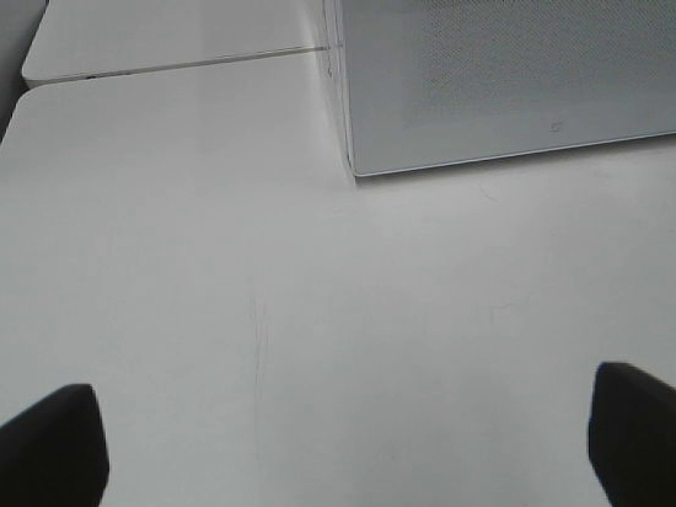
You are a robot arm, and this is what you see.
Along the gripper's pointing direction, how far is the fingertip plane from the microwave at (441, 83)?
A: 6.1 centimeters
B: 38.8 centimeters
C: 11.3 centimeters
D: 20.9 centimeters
B
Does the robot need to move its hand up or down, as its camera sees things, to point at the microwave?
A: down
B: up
B
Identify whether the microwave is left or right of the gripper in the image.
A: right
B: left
A
